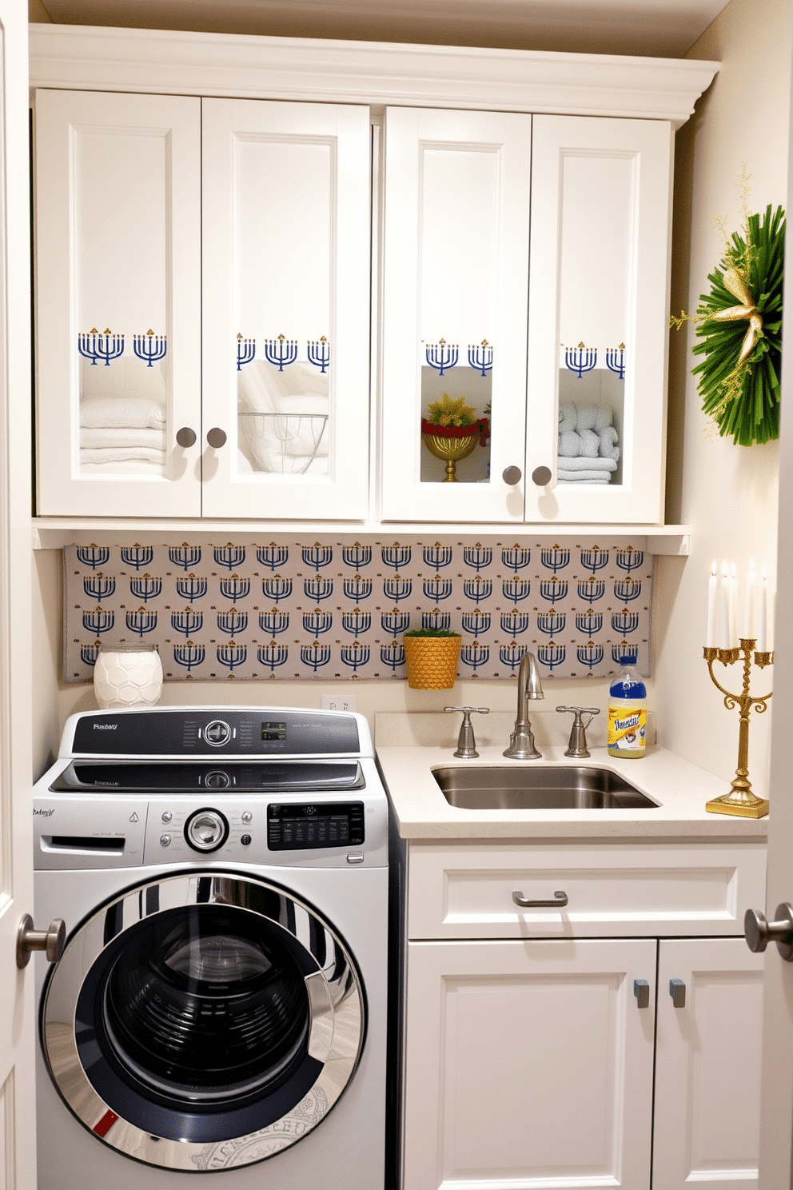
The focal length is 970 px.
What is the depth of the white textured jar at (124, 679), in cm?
225.8
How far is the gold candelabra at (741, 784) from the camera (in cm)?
189.6
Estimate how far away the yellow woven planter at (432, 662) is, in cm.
239.1
